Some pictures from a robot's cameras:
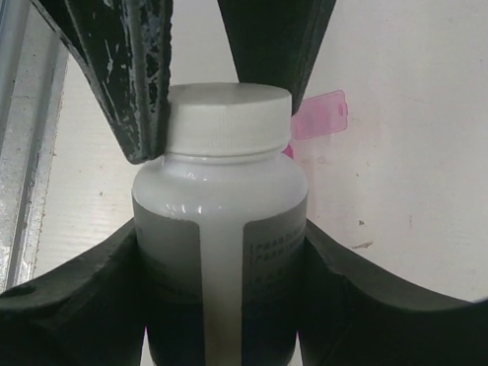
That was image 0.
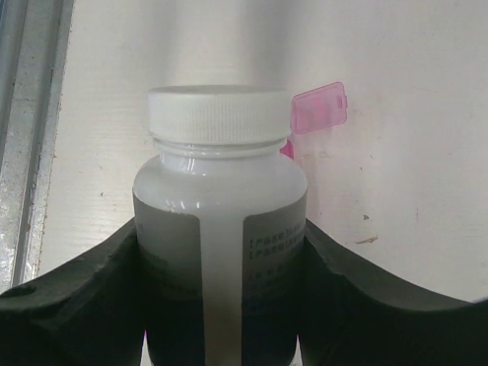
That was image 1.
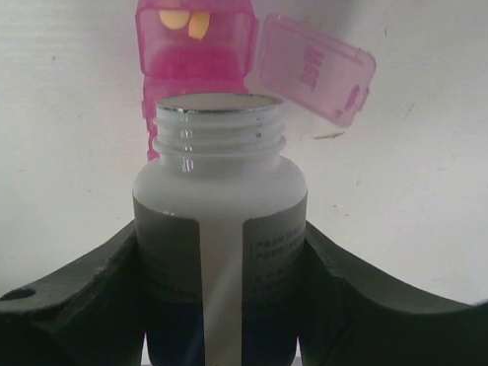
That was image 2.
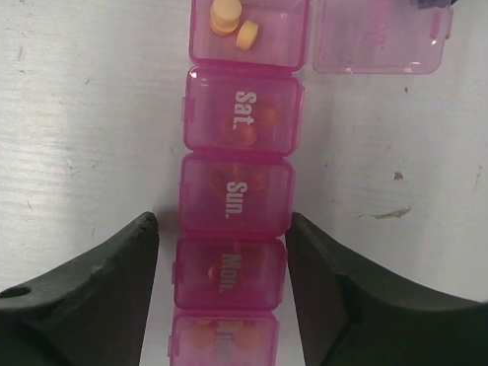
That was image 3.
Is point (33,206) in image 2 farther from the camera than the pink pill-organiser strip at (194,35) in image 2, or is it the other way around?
Looks like point (33,206) in image 2.
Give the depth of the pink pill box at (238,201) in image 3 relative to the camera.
Roughly 13.1 cm from the viewpoint.
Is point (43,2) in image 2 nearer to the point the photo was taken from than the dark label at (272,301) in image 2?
no
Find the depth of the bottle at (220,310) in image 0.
Depth: 10.1 cm.
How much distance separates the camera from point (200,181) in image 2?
About 9.2 cm from the camera.
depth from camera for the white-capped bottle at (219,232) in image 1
That's 9.2 cm.
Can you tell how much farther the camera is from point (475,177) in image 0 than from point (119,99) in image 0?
by 21.1 cm
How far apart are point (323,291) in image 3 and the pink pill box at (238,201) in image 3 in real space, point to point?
4.5 cm
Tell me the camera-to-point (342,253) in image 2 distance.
It's about 10.3 cm away.
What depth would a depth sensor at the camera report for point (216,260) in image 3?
Looks like 13.3 cm.
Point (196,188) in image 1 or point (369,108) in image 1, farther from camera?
My answer is point (369,108) in image 1.
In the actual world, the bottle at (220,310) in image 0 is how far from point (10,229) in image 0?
23.5 cm or so.
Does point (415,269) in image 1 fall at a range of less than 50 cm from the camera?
yes
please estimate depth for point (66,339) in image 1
Around 6.4 cm.
